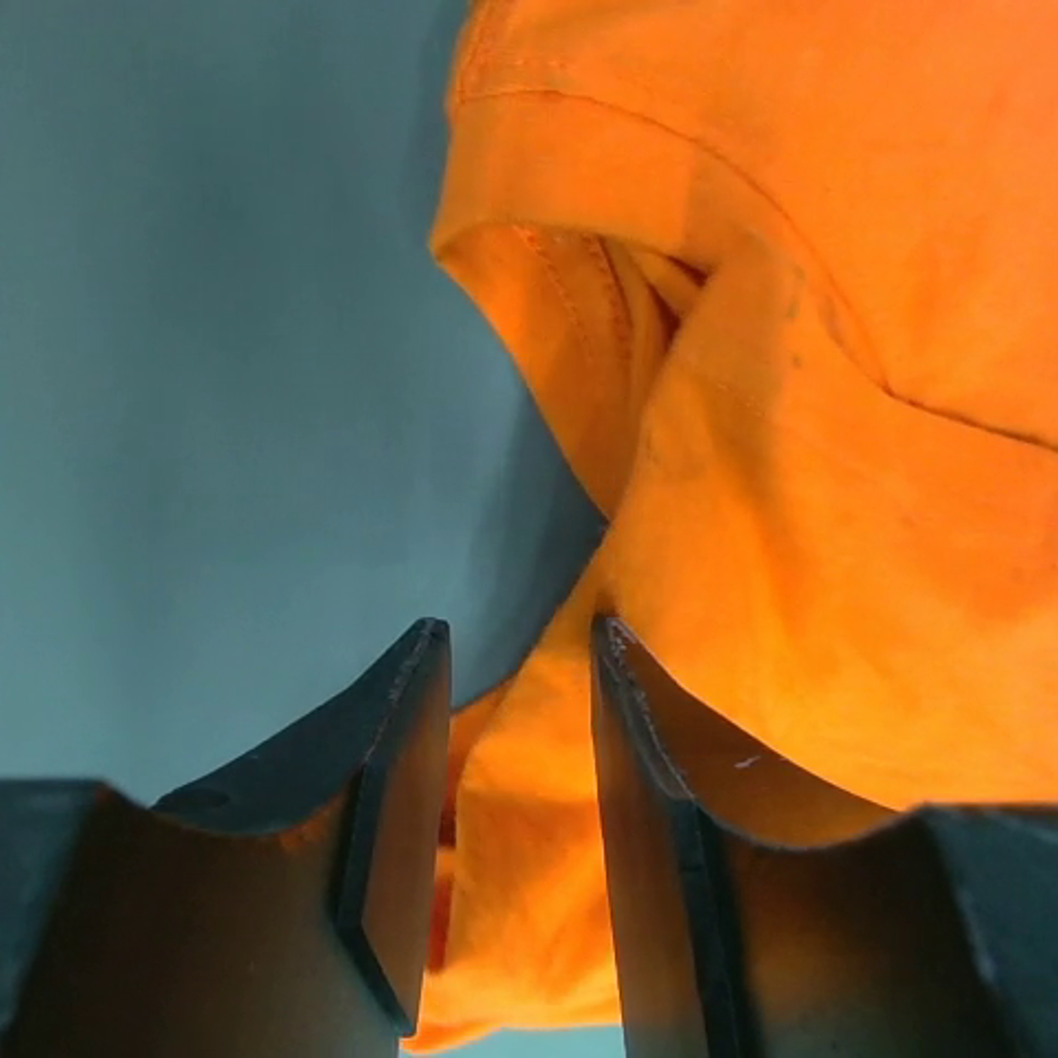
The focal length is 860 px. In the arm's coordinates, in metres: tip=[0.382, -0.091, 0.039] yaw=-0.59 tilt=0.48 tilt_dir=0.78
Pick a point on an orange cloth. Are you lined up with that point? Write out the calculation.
Orange cloth: pixel (836, 276)
Going straight down, the gripper lands at: (506, 587)
Gap right in the image: about 0.055 m
Gap up in the image: about 0.058 m
Image right, in the arm's axes = (cos(yaw), sin(yaw)) = (cos(-0.59), sin(-0.59)) = (0.831, -0.556)
Image up, in the arm's axes = (-sin(yaw), cos(yaw)) = (0.556, 0.831)
Move = gap right * image right + gap up * image up = 0.055 * (0.831, -0.556) + 0.058 * (0.556, 0.831) = (0.078, 0.018) m
Goal = tip + move = (0.382, -0.091) + (0.078, 0.018) = (0.460, -0.073) m
Length of the move = sqrt(0.078^2 + 0.018^2) = 0.080 m
Lined up (within 0.02 m)? 0.080 >= 0.02, so no
